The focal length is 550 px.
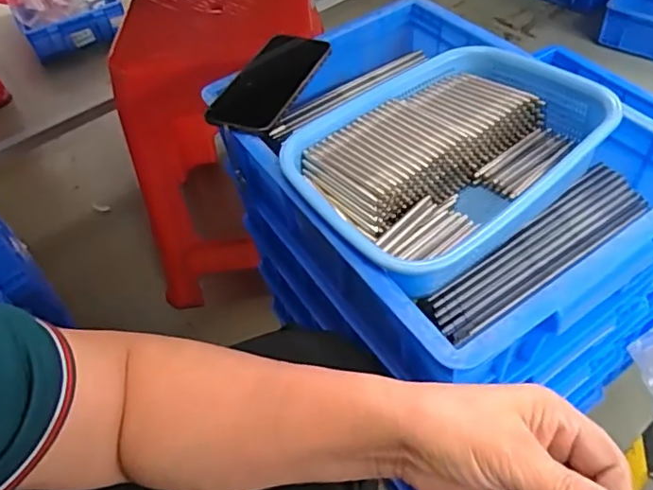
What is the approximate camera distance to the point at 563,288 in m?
0.394

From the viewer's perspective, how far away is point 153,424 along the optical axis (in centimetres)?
35.1

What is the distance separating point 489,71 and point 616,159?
0.160 m

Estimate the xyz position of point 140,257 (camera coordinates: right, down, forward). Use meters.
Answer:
(-0.367, 0.023, 1.090)

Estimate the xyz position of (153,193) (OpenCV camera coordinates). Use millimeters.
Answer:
(-270, -82, 855)

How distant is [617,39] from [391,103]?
3.725 feet

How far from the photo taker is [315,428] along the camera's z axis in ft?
1.083

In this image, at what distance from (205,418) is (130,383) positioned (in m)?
0.054

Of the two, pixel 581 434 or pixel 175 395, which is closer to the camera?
pixel 581 434

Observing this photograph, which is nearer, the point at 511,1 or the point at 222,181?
the point at 222,181

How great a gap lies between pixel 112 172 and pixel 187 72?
2.354 feet

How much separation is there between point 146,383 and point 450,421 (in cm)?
18.8

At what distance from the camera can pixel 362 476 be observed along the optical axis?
334 mm

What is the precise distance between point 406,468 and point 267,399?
0.295ft

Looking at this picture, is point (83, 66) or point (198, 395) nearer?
point (198, 395)

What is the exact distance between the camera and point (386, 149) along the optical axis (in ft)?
1.679

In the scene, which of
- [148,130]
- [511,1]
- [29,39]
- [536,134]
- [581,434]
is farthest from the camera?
[511,1]

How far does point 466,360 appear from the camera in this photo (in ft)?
1.195

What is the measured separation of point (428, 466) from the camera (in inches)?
11.83

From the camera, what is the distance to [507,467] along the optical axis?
27.6 cm

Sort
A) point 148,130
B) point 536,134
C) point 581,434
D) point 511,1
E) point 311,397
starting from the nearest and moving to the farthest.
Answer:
1. point 581,434
2. point 311,397
3. point 536,134
4. point 148,130
5. point 511,1

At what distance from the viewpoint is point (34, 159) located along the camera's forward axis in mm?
1386

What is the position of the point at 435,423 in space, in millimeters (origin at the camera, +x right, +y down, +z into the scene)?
(56, 92, 294)
